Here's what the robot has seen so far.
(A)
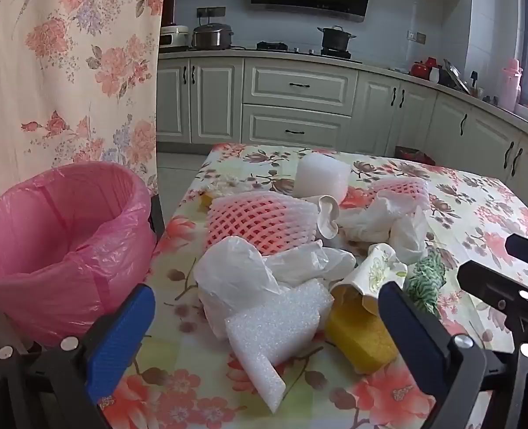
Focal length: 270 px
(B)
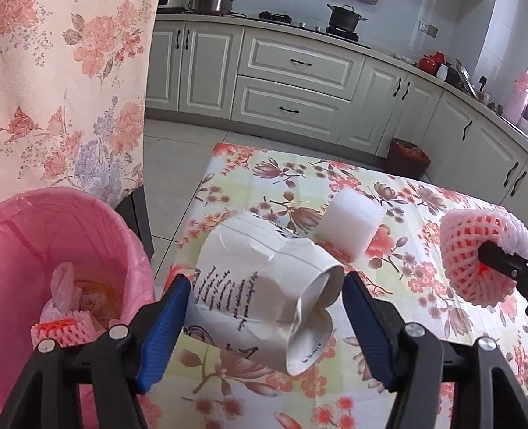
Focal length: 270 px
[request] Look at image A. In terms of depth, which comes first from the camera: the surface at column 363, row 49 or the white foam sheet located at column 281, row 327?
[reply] the white foam sheet located at column 281, row 327
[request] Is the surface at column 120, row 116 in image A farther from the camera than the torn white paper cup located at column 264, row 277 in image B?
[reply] yes
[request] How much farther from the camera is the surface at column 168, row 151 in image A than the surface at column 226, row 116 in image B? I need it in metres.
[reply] 0.27 meters
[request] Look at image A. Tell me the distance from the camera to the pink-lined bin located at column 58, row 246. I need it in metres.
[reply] 0.34 meters
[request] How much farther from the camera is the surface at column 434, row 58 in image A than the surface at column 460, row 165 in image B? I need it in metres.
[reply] 0.52 meters
